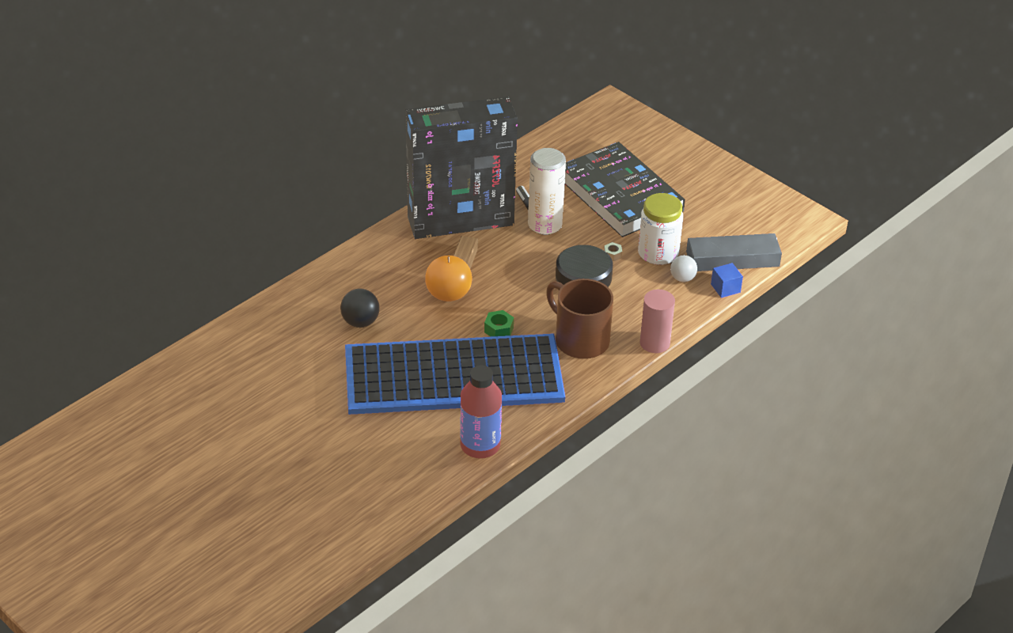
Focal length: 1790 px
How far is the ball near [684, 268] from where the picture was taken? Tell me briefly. The ball near [684, 268] sits about 266 centimetres away.
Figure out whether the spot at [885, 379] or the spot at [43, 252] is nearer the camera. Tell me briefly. The nearer one is the spot at [885, 379].
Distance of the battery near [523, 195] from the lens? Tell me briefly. The battery near [523, 195] sits about 281 centimetres away.
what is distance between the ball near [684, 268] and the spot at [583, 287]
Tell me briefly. Approximately 18 centimetres.
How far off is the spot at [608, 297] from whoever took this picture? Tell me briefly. Roughly 255 centimetres from the viewpoint.
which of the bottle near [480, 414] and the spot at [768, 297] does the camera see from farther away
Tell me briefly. The spot at [768, 297] is more distant.
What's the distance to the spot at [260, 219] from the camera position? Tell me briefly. It's roughly 374 centimetres from the lens.
